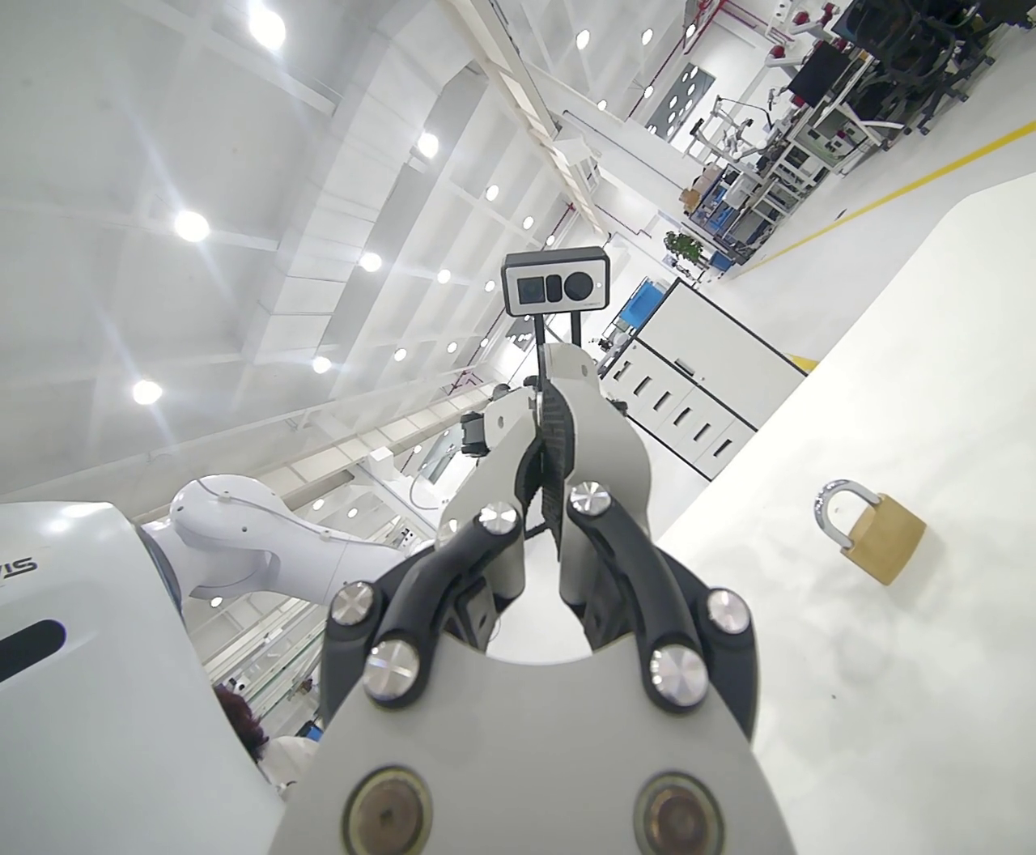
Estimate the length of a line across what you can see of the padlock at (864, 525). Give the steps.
Actual size ≈ 4.4 cm
Endpoints: (844, 554), (887, 495)
Size in the image = sqrt((887 - 844)^2 + (554 - 495)^2) = 73 px
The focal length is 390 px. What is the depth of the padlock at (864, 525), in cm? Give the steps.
Distance from the camera = focal length * actual size / size in the image = 390 * 4.4 / 73 = 23.5 cm
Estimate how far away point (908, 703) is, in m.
0.160
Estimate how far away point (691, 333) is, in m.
2.063
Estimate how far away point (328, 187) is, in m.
2.924
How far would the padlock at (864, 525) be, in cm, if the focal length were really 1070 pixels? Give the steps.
Distance from the camera = focal length * actual size / size in the image = 1070 * 4.4 / 73 = 64.5 cm
